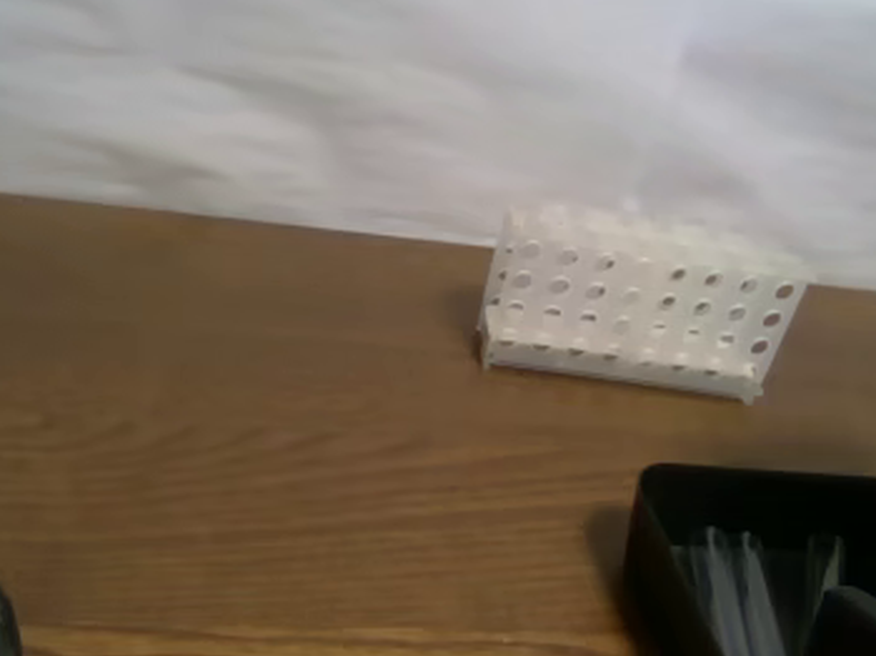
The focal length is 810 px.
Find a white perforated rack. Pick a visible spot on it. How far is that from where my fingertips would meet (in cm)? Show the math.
Where the fingertips would meet: pixel (407, 638), depth ≈ 9.6 cm
White perforated rack: pixel (626, 299), depth ≈ 49.0 cm
Forward = object depth − fingertip depth = 49.0 − 9.6 = 39.4 cm
Right of the fingertips ≈ 13.4 cm
Down from the fingertips ≈ -5.9 cm
Straight-line distance = √(forward² + right² + down²) = √(39.4² + 13.4² + (-5.9)²) = 42.0 cm
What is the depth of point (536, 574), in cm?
35.7
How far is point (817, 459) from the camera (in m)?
0.475
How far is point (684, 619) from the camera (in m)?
0.309
